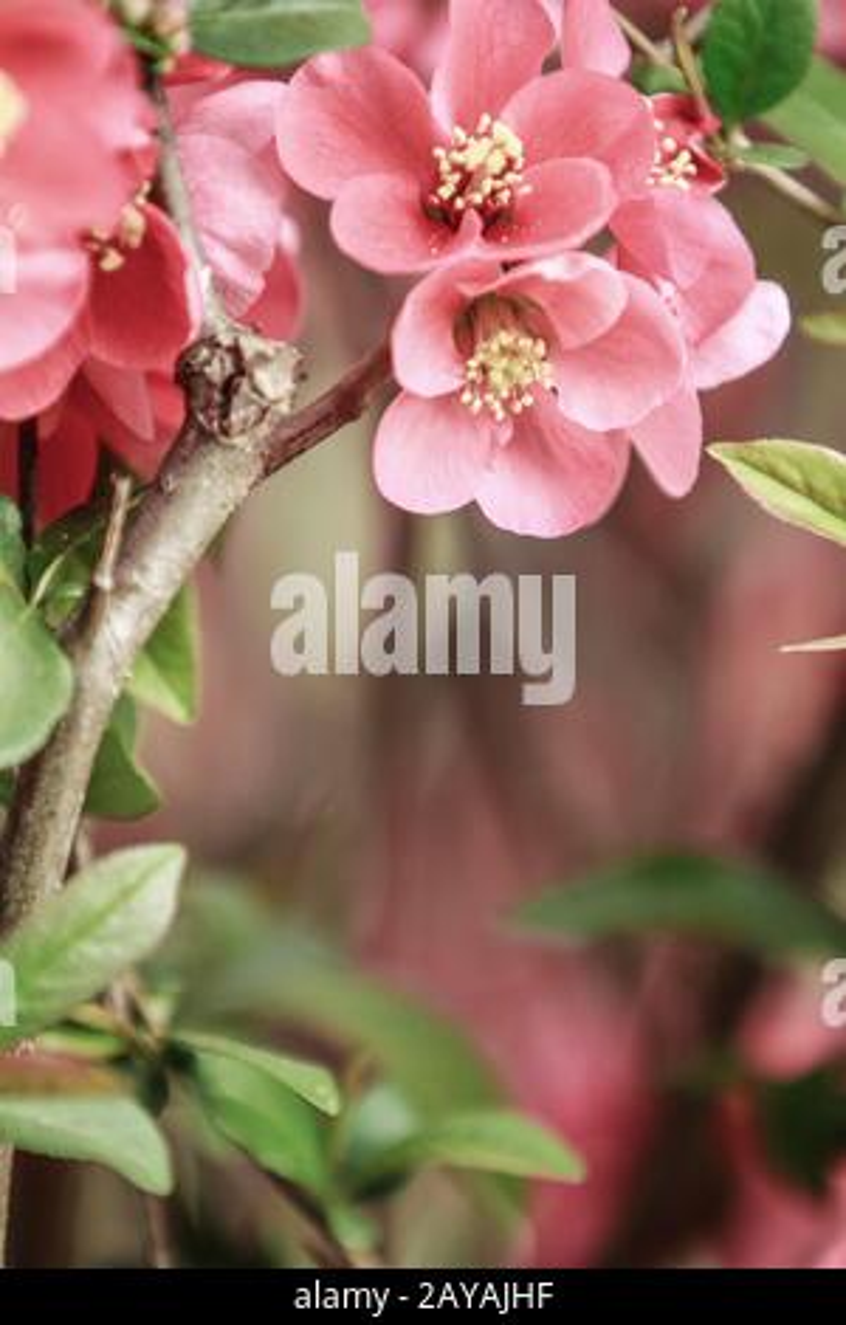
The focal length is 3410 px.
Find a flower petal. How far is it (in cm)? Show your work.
Location: (232, 212)
Edges: (218, 139), (252, 303)
Size in the image = sqrt((252 - 218)^2 + (303 - 139)^2) = 167 px
Physical size: about 1.9 cm
Distance = focal length * physical size / size in the image = 3410 * 1.9 / 167 = 38.8 cm
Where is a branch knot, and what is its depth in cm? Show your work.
Location: (238, 384)
Edges: (190, 404), (300, 362)
Size in the image = sqrt((300 - 190)^2 + (404 - 362)^2) = 118 px
Physical size: about 1.3 cm
Distance = focal length * physical size / size in the image = 3410 * 1.3 / 118 = 37.6 cm
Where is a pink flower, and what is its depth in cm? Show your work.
Location: (523, 390)
Edges: (382, 491), (655, 297)
Size in the image = sqrt((655 - 382)^2 + (491 - 297)^2) = 335 px
Physical size: about 3.9 cm
Distance = focal length * physical size / size in the image = 3410 * 3.9 / 335 = 39.7 cm
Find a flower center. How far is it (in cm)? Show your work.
Location: (506, 362)
Edges: (503, 300), (503, 421)
Size in the image = 421 - 300 = 121 px
Physical size: about 1.4 cm
Distance = focal length * physical size / size in the image = 3410 * 1.4 / 121 = 39.5 cm
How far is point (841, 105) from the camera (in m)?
0.449
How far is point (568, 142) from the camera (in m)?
0.389
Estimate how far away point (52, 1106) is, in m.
0.394
